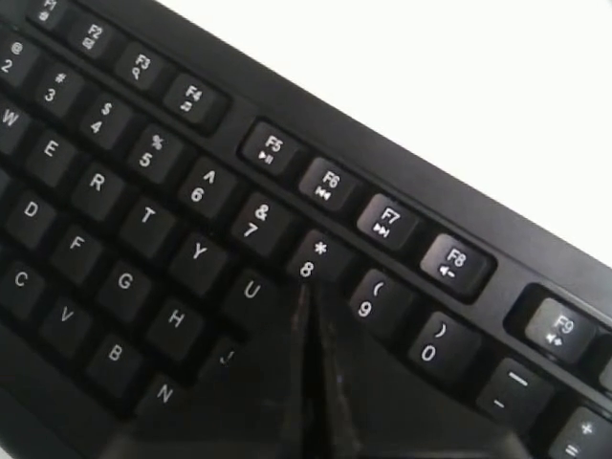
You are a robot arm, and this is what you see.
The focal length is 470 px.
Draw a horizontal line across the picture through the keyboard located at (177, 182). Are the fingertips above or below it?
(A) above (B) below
B
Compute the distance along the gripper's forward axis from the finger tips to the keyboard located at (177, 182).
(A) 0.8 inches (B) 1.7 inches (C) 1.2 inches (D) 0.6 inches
C
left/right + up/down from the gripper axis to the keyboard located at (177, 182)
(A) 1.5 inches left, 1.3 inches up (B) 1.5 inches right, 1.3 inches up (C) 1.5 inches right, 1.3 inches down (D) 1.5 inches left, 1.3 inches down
A
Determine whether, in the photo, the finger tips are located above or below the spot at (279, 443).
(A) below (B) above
B
